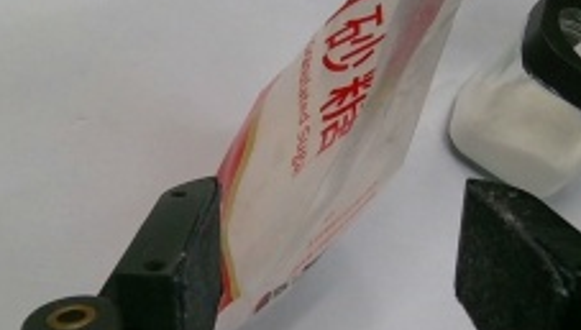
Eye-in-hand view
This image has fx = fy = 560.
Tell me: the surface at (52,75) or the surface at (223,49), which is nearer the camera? The surface at (52,75)
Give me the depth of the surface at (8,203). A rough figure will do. 208 millimeters
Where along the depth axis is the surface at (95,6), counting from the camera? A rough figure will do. 283 millimeters
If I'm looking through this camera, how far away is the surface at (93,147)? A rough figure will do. 235 millimeters
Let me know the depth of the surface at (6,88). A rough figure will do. 236 millimeters
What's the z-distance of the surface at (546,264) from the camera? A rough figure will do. 76 millimeters
